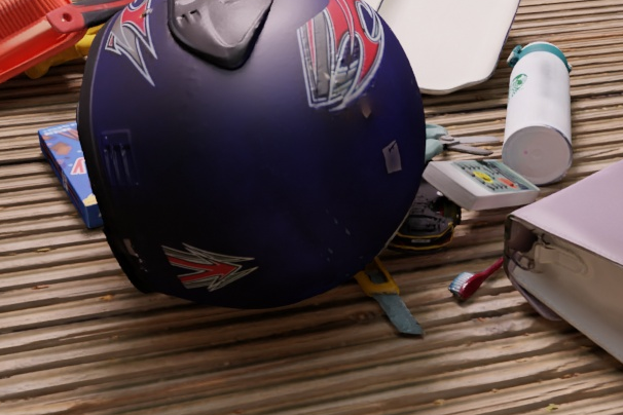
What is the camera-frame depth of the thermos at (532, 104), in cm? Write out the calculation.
Edge pixels: (537, 41), (536, 184)
Physical size across the view ≈ 15.0 cm
Size in pixels = √((537 − 536)² + (184 − 41)²) = 143 px
Focal length ≈ 940 px
Depth = focal length × physical size / size in pixels = 940 × 15.0 / 143 = 98.6 cm
